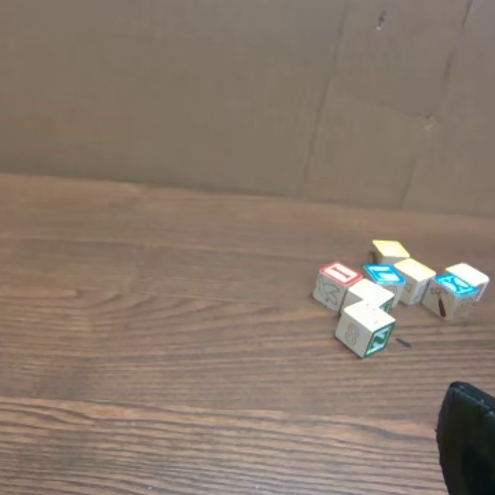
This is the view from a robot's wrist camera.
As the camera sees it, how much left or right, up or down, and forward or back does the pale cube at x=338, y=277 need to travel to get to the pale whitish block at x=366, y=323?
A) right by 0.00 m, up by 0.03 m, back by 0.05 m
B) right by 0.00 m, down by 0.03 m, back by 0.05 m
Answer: B)
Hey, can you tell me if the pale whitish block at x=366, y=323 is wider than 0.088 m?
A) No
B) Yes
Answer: A)
